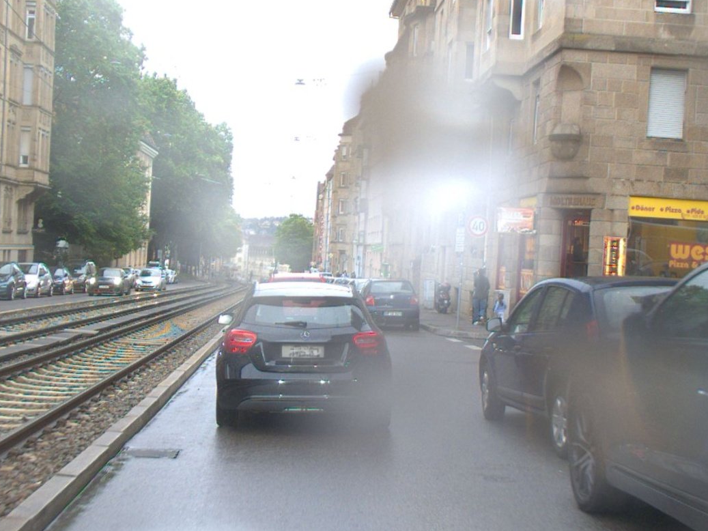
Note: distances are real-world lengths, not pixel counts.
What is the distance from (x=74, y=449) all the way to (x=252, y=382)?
6.77 feet

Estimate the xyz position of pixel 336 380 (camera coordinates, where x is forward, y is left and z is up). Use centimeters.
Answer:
(1029, 17, -103)

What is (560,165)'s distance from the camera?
96.6 feet

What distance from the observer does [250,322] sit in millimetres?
10403

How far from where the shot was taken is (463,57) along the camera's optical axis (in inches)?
1667

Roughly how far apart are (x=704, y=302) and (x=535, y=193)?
2611 centimetres

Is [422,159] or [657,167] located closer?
[657,167]

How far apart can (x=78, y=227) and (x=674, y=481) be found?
222ft

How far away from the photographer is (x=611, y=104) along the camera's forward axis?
29080mm

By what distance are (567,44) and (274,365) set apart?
20.7 meters

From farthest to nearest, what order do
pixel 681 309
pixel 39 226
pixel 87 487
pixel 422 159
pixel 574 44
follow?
pixel 39 226
pixel 422 159
pixel 574 44
pixel 87 487
pixel 681 309

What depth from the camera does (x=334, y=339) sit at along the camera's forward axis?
1044cm

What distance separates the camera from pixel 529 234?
33837 mm

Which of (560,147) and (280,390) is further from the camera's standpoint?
(560,147)

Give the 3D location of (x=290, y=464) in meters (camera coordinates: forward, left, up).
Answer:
(8.99, 0.52, -1.55)

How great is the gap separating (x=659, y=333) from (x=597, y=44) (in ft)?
77.4

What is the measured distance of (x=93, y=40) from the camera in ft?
233

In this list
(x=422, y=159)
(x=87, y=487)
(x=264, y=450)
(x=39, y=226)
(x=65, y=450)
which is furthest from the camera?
(x=39, y=226)

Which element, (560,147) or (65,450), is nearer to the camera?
(65,450)

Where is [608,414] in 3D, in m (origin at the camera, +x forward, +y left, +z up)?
(7.01, -1.61, -0.90)

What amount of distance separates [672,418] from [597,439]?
4.75 feet

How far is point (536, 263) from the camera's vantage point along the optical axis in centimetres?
3067

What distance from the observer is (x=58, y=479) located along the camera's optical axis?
7147mm
